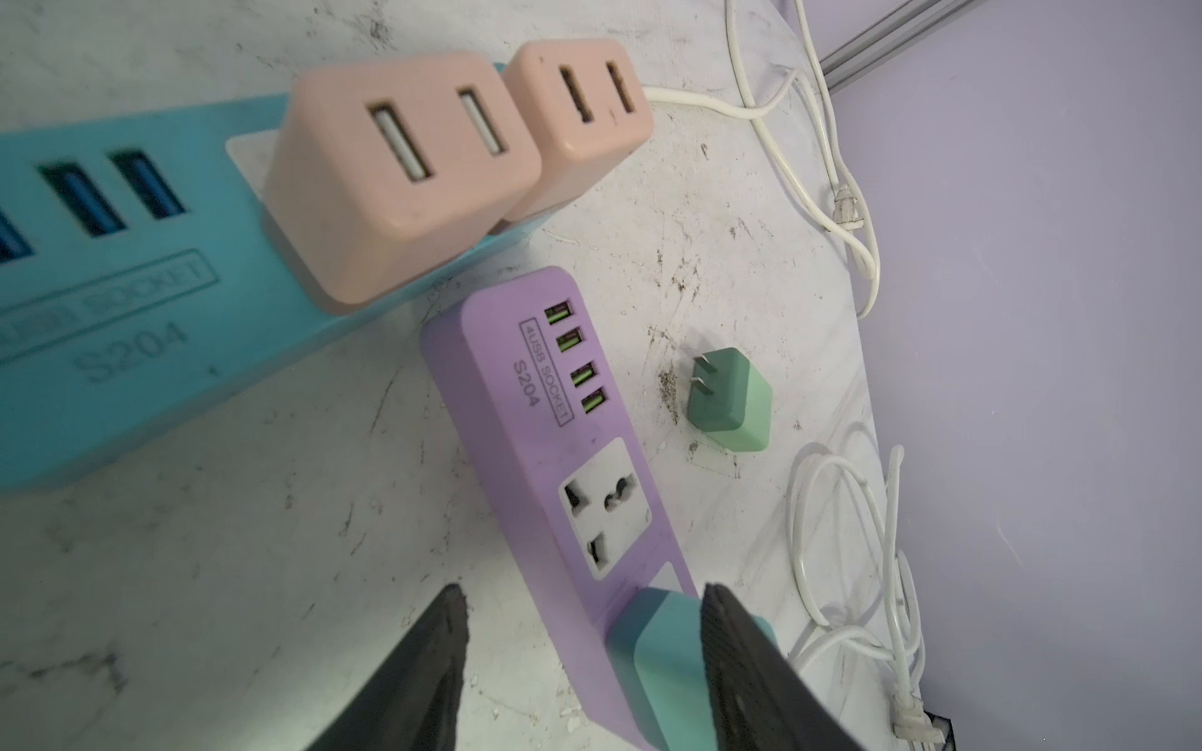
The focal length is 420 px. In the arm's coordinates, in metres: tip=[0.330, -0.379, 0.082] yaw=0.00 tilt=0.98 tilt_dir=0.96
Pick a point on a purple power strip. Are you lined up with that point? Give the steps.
Purple power strip: at (548, 436)
Going straight down, the gripper lands at: (461, 578)
Error right in the picture ~ 0.010 m
Error up in the picture ~ 0.041 m
Picture right, in the arm's axes = (cos(yaw), sin(yaw)) = (cos(0.00), sin(0.00)) = (1.000, 0.000)
Picture up, in the arm's axes = (-sin(yaw), cos(yaw)) = (0.000, 1.000)
Move = error right * picture right + error up * picture up = 0.010 * (1.000, 0.000) + 0.041 * (0.000, 1.000) = (0.010, 0.041) m
Target = tip + move = (0.330, -0.379) + (0.010, 0.041) = (0.340, -0.338) m
Distance to move = sqrt(0.010**2 + 0.041**2) = 0.042 m
Lined up (within 0.02 m)? 0.042 >= 0.02, so no
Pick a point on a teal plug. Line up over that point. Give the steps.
Teal plug: at (653, 643)
Going straight down, the gripper lands at: (461, 578)
Error right in the picture ~ 0.037 m
Error up in the picture ~ -0.015 m
Picture right, in the arm's axes = (cos(yaw), sin(yaw)) = (cos(0.00), sin(0.00)) = (1.000, 0.000)
Picture up, in the arm's axes = (-sin(yaw), cos(yaw)) = (0.000, 1.000)
Move = error right * picture right + error up * picture up = 0.037 * (1.000, 0.000) + (-0.015) * (0.000, 1.000) = (0.037, -0.015) m
Target = tip + move = (0.330, -0.379) + (0.037, -0.015) = (0.367, -0.394) m
Distance to move = sqrt(0.037**2 + (-0.015)**2) = 0.040 m
Lined up to begin with (within 0.02 m)? 0.040 >= 0.02, so no
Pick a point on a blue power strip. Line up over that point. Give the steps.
Blue power strip: at (156, 306)
Going straight down, the gripper lands at: (461, 578)
Error right in the picture ~ -0.082 m
Error up in the picture ~ 0.056 m
Picture right, in the arm's axes = (cos(yaw), sin(yaw)) = (cos(0.00), sin(0.00)) = (1.000, 0.000)
Picture up, in the arm's axes = (-sin(yaw), cos(yaw)) = (0.000, 1.000)
Move = error right * picture right + error up * picture up = -0.082 * (1.000, 0.000) + 0.056 * (0.000, 1.000) = (-0.082, 0.056) m
Target = tip + move = (0.330, -0.379) + (-0.082, 0.056) = (0.248, -0.323) m
Distance to move = sqrt((-0.082)**2 + 0.056**2) = 0.099 m
Lined up to begin with (within 0.02 m)? 0.099 >= 0.02, so no
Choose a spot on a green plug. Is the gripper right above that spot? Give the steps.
Green plug: at (732, 392)
Going straight down, the gripper lands at: (461, 578)
Error right in the picture ~ 0.129 m
Error up in the picture ~ 0.073 m
Picture right, in the arm's axes = (cos(yaw), sin(yaw)) = (cos(0.00), sin(0.00)) = (1.000, 0.000)
Picture up, in the arm's axes = (-sin(yaw), cos(yaw)) = (0.000, 1.000)
Move = error right * picture right + error up * picture up = 0.129 * (1.000, 0.000) + 0.073 * (0.000, 1.000) = (0.129, 0.073) m
Target = tip + move = (0.330, -0.379) + (0.129, 0.073) = (0.459, -0.306) m
Distance to move = sqrt(0.129**2 + 0.073**2) = 0.148 m
Lined up (within 0.02 m)? 0.148 >= 0.02, so no
